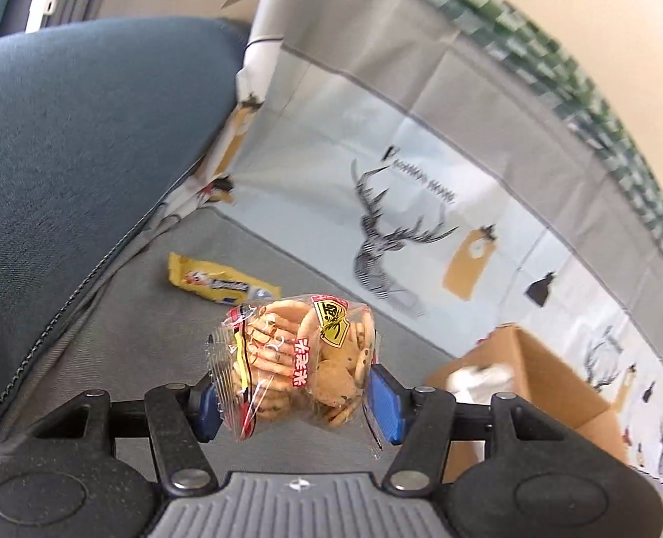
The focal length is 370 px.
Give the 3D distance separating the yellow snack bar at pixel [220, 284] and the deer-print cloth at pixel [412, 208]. 0.327 m
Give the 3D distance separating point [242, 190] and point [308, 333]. 0.389 m
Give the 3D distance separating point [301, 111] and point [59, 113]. 0.380 m
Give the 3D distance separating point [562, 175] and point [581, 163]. 0.051 m
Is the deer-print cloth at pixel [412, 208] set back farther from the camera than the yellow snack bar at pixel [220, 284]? yes
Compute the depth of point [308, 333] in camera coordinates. 0.135 m
